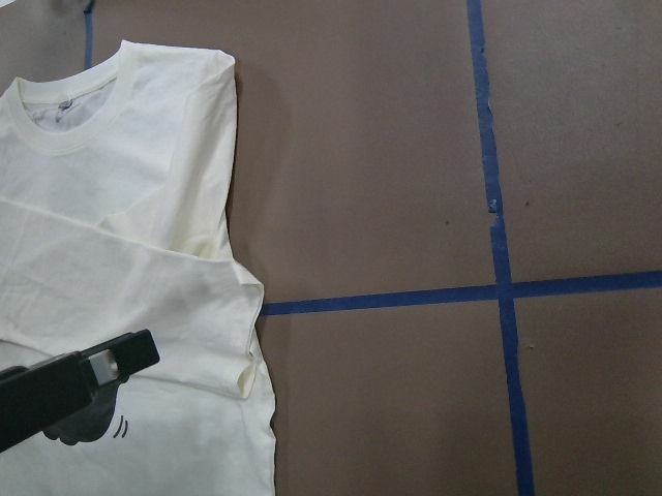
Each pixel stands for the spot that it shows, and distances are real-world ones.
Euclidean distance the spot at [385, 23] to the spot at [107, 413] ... 421 mm
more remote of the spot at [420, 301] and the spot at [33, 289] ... the spot at [33, 289]
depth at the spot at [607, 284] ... 300 mm
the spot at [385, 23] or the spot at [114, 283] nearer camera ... the spot at [385, 23]
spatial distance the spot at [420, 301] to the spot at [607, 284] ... 119 mm
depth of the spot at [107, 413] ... 440 mm
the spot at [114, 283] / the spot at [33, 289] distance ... 114 mm
